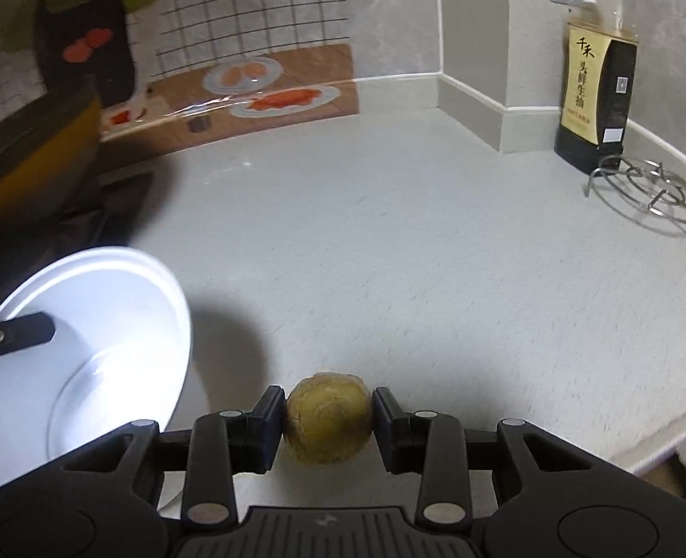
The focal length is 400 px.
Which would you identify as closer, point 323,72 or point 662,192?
point 662,192

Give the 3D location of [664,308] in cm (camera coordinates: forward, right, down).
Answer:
(25.9, 27.0, 2.0)

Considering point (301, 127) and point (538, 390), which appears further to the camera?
point (301, 127)

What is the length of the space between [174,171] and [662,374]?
23.00 inches

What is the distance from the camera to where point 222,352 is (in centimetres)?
26.6

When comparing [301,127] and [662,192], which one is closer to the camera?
[662,192]

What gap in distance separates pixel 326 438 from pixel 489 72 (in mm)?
508

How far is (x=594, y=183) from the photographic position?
406 millimetres

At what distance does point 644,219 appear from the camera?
13.82 inches

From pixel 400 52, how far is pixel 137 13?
402mm

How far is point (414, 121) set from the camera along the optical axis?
0.57 meters

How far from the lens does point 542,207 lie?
37.5cm

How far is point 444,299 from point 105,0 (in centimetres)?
59.6

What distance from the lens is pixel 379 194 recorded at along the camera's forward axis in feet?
1.34

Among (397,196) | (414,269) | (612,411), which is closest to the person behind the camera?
(612,411)

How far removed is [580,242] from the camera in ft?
1.08

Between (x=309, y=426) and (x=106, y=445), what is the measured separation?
0.202 ft

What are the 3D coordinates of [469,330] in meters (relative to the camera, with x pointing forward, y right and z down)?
(0.265, 0.086, 0.034)

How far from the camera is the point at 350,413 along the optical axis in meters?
0.12

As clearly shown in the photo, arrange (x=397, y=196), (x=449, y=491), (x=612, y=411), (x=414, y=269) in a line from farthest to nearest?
1. (x=397, y=196)
2. (x=414, y=269)
3. (x=612, y=411)
4. (x=449, y=491)

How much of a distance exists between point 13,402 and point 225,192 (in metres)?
0.33

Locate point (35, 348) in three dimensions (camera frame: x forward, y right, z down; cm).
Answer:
(18.2, -17.9, 3.8)

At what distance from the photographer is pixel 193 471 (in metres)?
0.07
